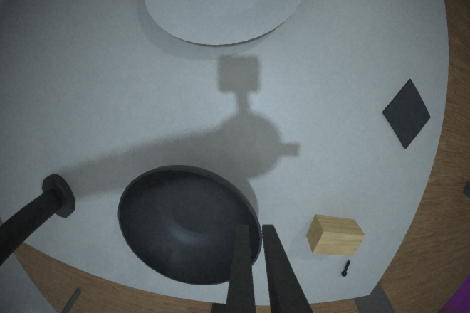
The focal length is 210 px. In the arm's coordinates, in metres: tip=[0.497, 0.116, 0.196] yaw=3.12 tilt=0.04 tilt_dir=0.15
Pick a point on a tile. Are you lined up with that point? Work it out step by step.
Tile: at (406, 114)
Spot straight below the gripper: (251, 151)
Gap right in the image: about 0.229 m
Gap up in the image: about 0.067 m
Image right, in the arm's axes = (cos(yaw), sin(yaw)) = (cos(3.12), sin(3.12)) = (-1.000, 0.022)
Image up, in the arm's axes = (-sin(yaw), cos(yaw)) = (-0.022, -1.000)
Move = gap right * image right + gap up * image up = 0.229 * (-1.000, 0.022) + 0.067 * (-0.022, -1.000) = (-0.230, -0.062) m
Goal = tip + move = (0.497, 0.116) + (-0.230, -0.062) = (0.267, 0.054) m
Length of the move = sqrt((-0.230)^2 + (-0.062)^2) = 0.238 m
Lined up (within 0.02 m)? 0.238 >= 0.02, so no
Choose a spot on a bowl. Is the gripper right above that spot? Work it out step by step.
Bowl: at (186, 223)
Spot straight below the gripper: (251, 151)
Gap right in the image: about -0.096 m
Gap up in the image: about -0.113 m
Image right, in the arm's axes = (cos(yaw), sin(yaw)) = (cos(3.12), sin(3.12)) = (-1.000, 0.022)
Image up, in the arm's axes = (-sin(yaw), cos(yaw)) = (-0.022, -1.000)
Move = gap right * image right + gap up * image up = -0.096 * (-1.000, 0.022) + (-0.113) * (-0.022, -1.000) = (0.098, 0.111) m
Goal = tip + move = (0.497, 0.116) + (0.098, 0.111) = (0.595, 0.227) m
Length of the move = sqrt(0.098^2 + 0.111^2) = 0.148 m
Lined up (within 0.02 m)? 0.148 >= 0.02, so no
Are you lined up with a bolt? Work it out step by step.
Bolt: at (345, 269)
Spot straight below the gripper: (251, 151)
Gap right in the image: about 0.189 m
Gap up in the image: about -0.227 m
Image right, in the arm's axes = (cos(yaw), sin(yaw)) = (cos(3.12), sin(3.12)) = (-1.000, 0.022)
Image up, in the arm's axes = (-sin(yaw), cos(yaw)) = (-0.022, -1.000)
Move = gap right * image right + gap up * image up = 0.189 * (-1.000, 0.022) + (-0.227) * (-0.022, -1.000) = (-0.184, 0.231) m
Goal = tip + move = (0.497, 0.116) + (-0.184, 0.231) = (0.313, 0.347) m
Length of the move = sqrt((-0.184)^2 + 0.231^2) = 0.295 m
Lined up (within 0.02 m)? 0.295 >= 0.02, so no
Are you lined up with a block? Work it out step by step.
Block: at (334, 235)
Spot straight below the gripper: (251, 151)
Gap right in the image: about 0.117 m
Gap up in the image: about -0.104 m
Image right, in the arm's axes = (cos(yaw), sin(yaw)) = (cos(3.12), sin(3.12)) = (-1.000, 0.022)
Image up, in the arm's axes = (-sin(yaw), cos(yaw)) = (-0.022, -1.000)
Move = gap right * image right + gap up * image up = 0.117 * (-1.000, 0.022) + (-0.104) * (-0.022, -1.000) = (-0.115, 0.107) m
Goal = tip + move = (0.497, 0.116) + (-0.115, 0.107) = (0.382, 0.223) m
Length of the move = sqrt((-0.115)^2 + 0.107^2) = 0.157 m
Lined up (within 0.02 m)? 0.157 >= 0.02, so no
